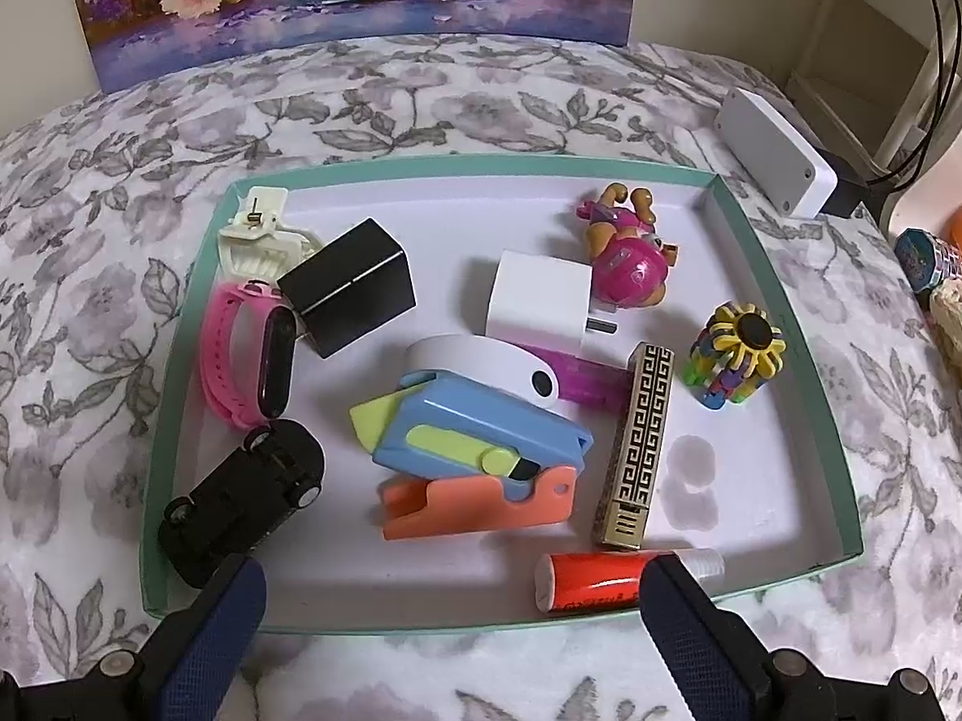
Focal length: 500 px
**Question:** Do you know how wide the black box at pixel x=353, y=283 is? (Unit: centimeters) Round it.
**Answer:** Around 5cm, I'd say.

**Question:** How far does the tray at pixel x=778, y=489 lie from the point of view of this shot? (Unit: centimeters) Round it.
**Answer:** Estimated at 20cm.

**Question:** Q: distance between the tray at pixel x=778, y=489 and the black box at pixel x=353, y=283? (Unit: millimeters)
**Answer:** I'd say 211mm.

